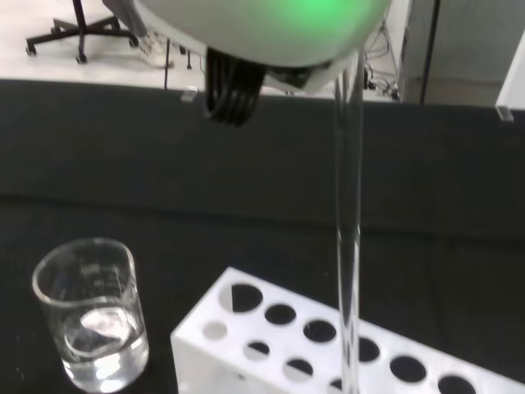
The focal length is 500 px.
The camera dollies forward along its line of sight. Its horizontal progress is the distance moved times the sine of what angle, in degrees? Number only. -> 54
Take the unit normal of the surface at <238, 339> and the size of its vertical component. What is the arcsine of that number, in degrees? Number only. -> 89
